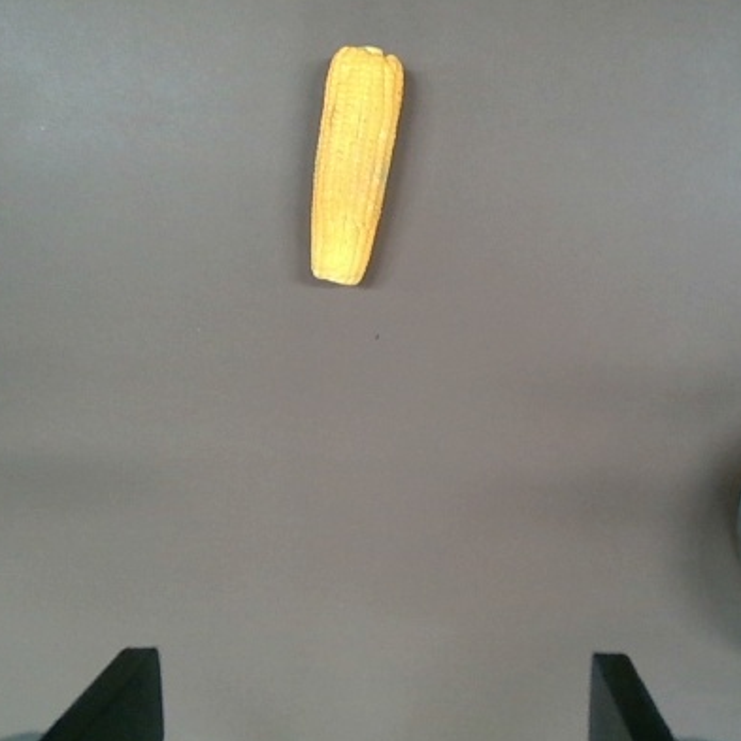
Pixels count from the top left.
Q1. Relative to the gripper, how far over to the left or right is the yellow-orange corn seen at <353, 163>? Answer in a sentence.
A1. Lining my fingers up with the yellow-orange corn seen at <353, 163> takes a sideways move of 0.037 metres left.

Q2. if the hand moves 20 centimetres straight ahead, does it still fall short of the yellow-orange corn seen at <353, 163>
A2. Yes.

